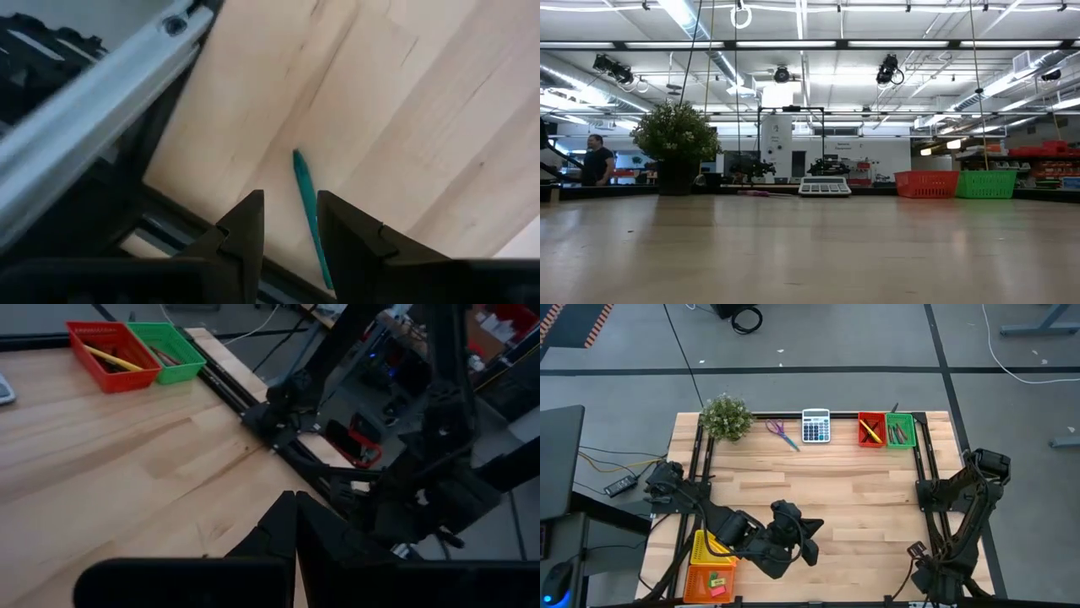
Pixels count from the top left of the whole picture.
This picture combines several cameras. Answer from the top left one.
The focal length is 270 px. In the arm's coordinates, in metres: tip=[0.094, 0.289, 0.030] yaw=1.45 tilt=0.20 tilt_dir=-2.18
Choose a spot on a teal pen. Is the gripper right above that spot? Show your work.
Teal pen: at (308, 213)
Where the gripper would land: (300, 169)
Offset right in the image ≈ 0.005 m
Offset up in the image ≈ -0.027 m
Image right, in the arm's axes = (cos(yaw), sin(yaw)) = (cos(1.45), sin(1.45)) = (0.121, 0.993)
Image up, in the arm's axes = (-sin(yaw), cos(yaw)) = (-0.993, 0.121)
Move = offset right × image right + offset up × image up = 0.005 × (0.121, 0.993) + (-0.027) × (-0.993, 0.121) = (0.027, 0.002) m
New position = tip + move = (0.094, 0.289) + (0.027, 0.002) = (0.121, 0.291) m
Length of the move = √(0.027² + 0.002²) = 0.027 m
Lined up (within 0.02 m)? 0.027 ≥ 0.02, so no
